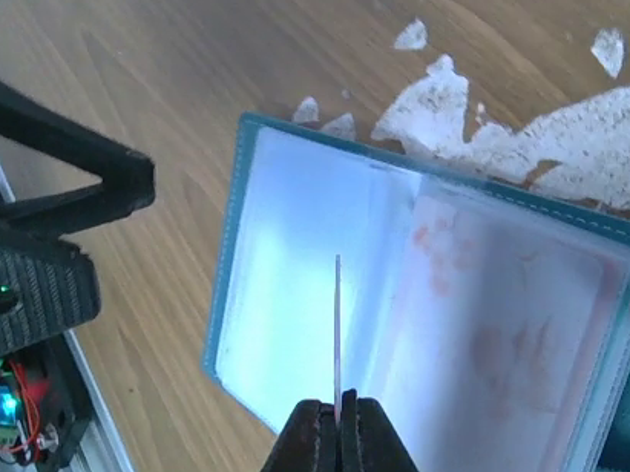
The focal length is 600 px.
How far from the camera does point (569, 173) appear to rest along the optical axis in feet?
0.46

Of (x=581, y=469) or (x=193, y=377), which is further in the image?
(x=193, y=377)

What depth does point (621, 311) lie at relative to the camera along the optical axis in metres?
0.12

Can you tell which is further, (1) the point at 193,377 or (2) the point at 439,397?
(1) the point at 193,377

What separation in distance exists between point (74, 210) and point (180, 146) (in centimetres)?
8.9

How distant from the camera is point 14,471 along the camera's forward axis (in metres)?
0.40

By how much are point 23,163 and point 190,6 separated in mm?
197

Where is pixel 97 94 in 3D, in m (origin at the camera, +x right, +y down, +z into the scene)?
(-0.113, -0.073, 0.312)

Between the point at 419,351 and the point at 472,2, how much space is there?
9.4cm

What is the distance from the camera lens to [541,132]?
14.6 cm

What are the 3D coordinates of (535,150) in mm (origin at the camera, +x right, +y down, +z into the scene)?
(55, -21, 147)

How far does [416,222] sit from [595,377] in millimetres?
58

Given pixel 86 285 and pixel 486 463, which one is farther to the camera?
pixel 486 463

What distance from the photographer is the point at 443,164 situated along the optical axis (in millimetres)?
166

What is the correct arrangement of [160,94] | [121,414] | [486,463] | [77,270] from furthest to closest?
1. [121,414]
2. [160,94]
3. [486,463]
4. [77,270]

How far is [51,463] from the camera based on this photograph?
0.34 metres

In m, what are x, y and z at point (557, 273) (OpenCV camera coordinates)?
(0.052, 0.008, 0.128)

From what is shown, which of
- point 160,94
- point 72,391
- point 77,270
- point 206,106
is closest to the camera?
point 77,270

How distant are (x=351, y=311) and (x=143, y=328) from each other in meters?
0.14

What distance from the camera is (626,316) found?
118 millimetres

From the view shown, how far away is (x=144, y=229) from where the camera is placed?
0.919ft

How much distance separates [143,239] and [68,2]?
155mm

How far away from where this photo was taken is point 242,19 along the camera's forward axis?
0.23 meters
